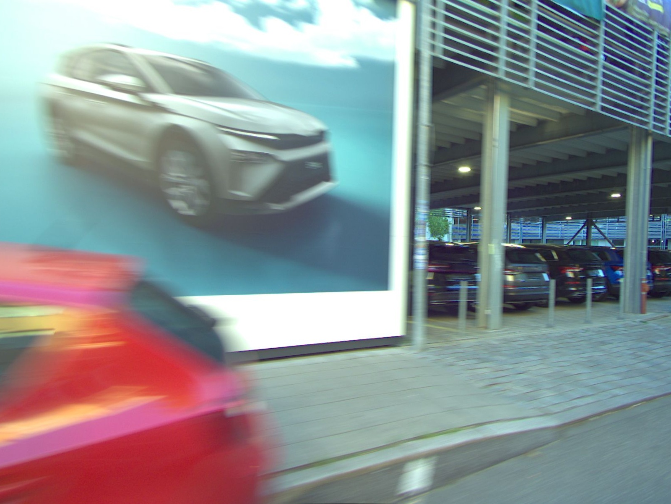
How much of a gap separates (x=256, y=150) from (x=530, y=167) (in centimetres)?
1699

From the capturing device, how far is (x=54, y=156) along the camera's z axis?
404 cm

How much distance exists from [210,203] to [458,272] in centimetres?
551

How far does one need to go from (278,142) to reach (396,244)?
2.14 meters

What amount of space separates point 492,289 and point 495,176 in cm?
201

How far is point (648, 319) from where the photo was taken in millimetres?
8870

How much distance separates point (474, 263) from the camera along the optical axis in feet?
28.3

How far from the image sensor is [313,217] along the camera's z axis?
5.37m

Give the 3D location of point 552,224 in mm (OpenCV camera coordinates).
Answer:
(26135, -3127, 48863)

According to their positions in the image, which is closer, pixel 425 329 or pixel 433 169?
pixel 425 329

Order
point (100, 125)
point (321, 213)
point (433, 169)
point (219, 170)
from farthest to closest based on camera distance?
point (433, 169) > point (321, 213) > point (219, 170) > point (100, 125)

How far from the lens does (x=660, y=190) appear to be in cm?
2286

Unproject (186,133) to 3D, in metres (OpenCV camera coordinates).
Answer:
(-1.64, -1.25, 4.62)

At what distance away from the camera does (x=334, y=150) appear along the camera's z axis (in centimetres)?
551

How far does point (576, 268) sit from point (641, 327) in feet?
9.05

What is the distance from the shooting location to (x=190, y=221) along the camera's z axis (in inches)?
183

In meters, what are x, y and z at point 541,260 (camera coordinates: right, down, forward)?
(5.02, 0.19, 9.89)

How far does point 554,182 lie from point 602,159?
24.6ft

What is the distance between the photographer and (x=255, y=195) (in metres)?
4.97

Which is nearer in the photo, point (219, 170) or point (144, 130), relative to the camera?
point (144, 130)

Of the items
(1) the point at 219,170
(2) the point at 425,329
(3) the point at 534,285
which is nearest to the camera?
(1) the point at 219,170

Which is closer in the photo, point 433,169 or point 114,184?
point 114,184

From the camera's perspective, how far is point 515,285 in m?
9.38
